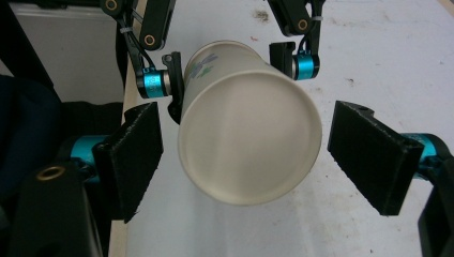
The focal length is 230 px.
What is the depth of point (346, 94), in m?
0.280
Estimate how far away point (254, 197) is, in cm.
9.3
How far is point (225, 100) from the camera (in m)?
0.081
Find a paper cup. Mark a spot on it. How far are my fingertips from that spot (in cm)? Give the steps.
Where the fingertips would meet: pixel (245, 141), depth ≈ 11.2 cm
Paper cup: pixel (250, 133), depth ≈ 8.6 cm
Forward = object depth − fingertip depth = 8.6 − 11.2 = -2.6 cm
Right of the fingertips ≈ 0.0 cm
Down from the fingertips ≈ -0.5 cm
Distance = √(forward² + right² + down²) = √((-2.6)² + 0.0² + (-0.5)²) = 2.6 cm
